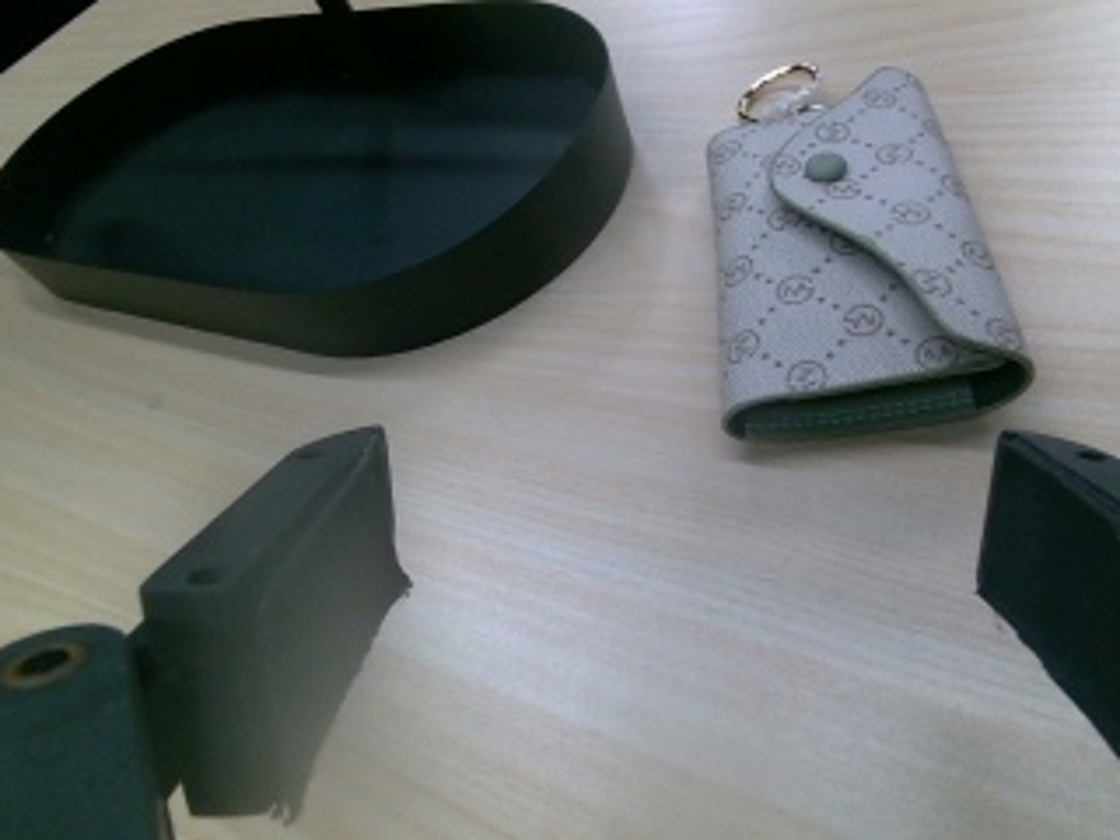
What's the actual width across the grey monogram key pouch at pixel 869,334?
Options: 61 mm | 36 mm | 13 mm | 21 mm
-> 61 mm
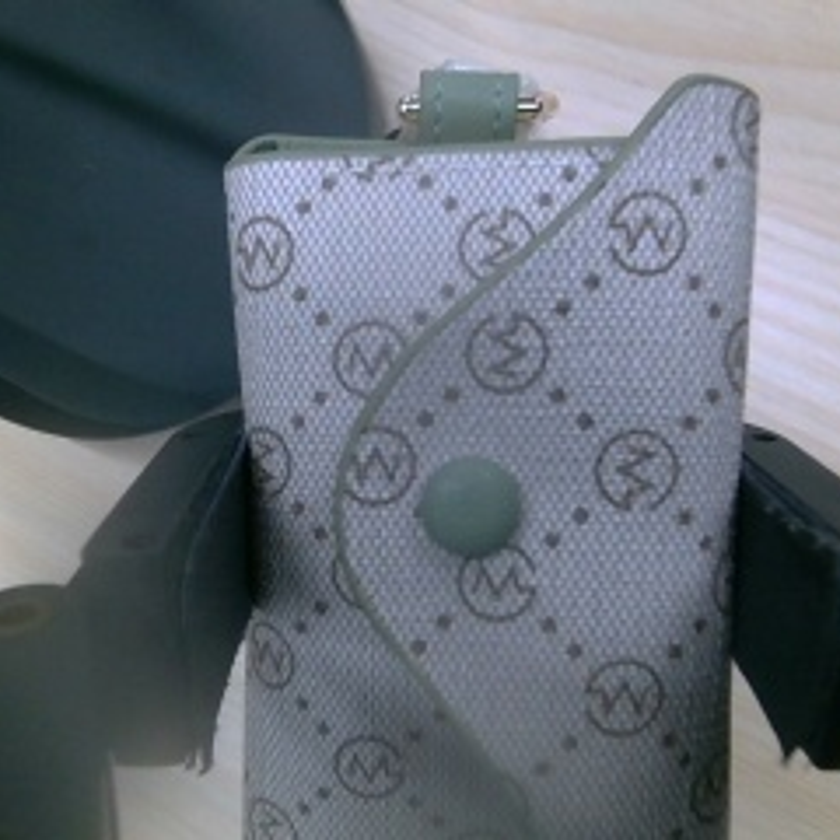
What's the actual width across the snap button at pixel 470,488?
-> 10 mm
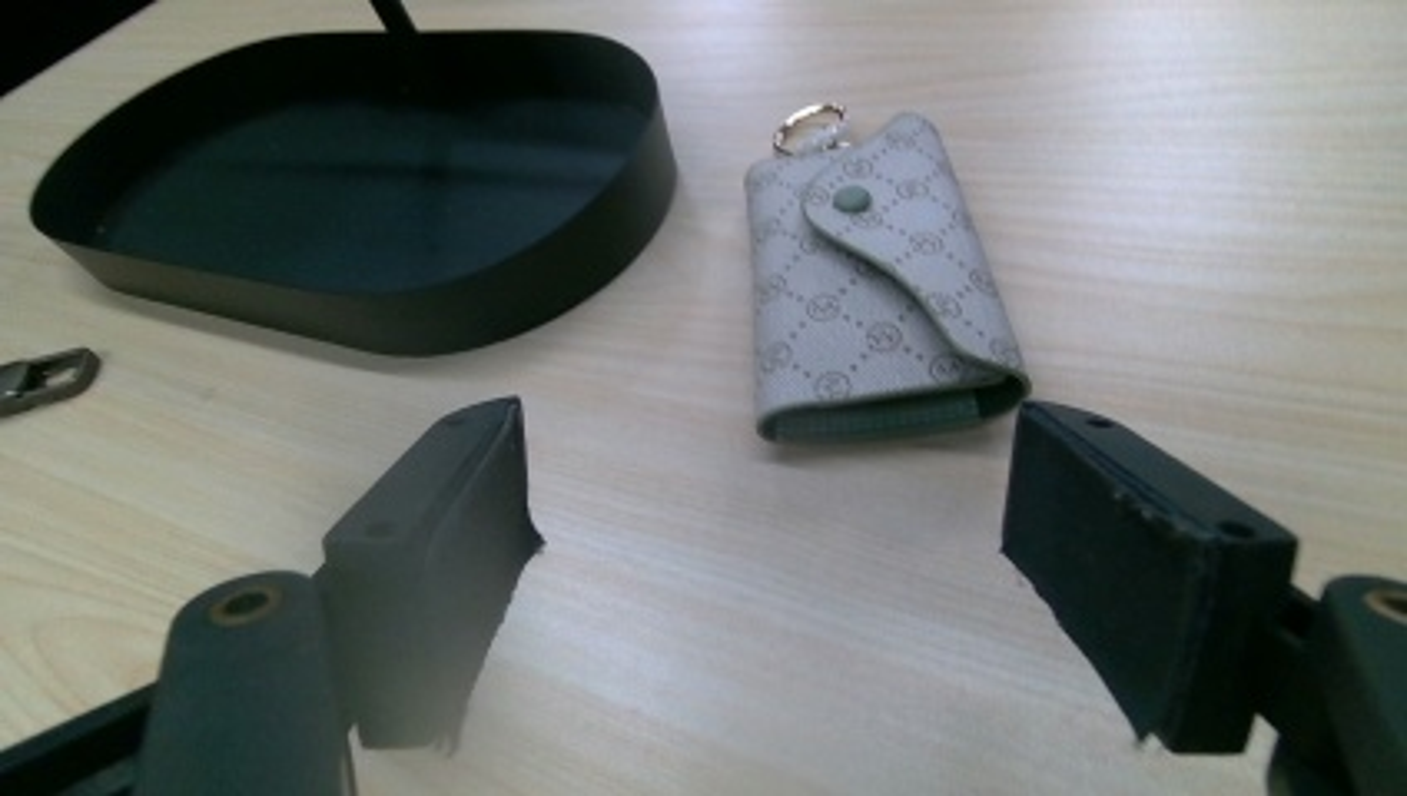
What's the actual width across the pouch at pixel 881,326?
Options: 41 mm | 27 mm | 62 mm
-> 62 mm
